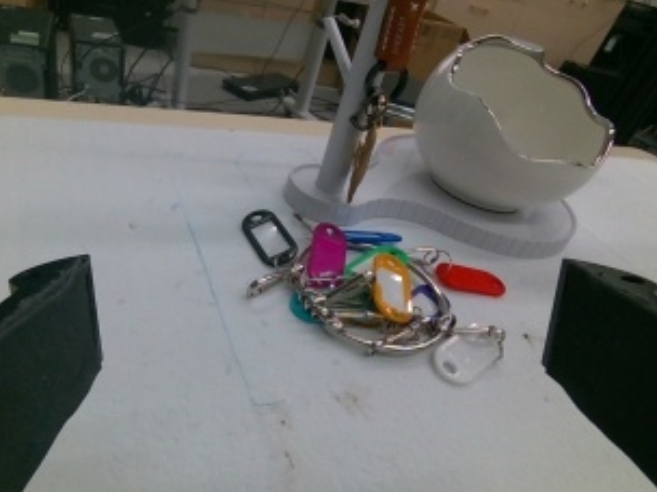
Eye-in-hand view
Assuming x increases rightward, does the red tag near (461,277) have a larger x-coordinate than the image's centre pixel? Yes.
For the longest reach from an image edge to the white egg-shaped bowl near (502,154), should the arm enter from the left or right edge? Left.
